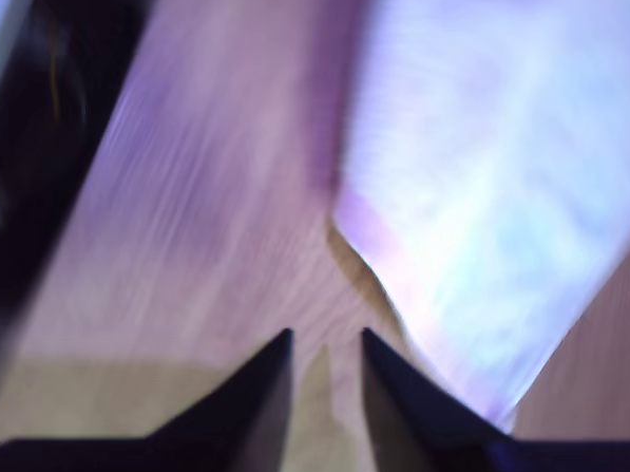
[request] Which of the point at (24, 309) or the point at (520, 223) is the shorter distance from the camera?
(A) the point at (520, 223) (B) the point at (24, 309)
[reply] B
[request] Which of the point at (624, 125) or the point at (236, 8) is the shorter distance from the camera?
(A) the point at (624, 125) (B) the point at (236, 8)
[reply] B
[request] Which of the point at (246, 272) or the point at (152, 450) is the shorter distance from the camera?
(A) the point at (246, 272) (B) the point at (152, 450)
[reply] B
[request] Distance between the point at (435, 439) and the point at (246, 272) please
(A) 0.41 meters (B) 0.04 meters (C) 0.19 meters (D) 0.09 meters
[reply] D
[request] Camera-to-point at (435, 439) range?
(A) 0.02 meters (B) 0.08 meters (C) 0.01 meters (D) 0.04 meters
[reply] B
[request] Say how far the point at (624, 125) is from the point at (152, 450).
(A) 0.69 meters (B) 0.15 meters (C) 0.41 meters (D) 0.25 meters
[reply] D
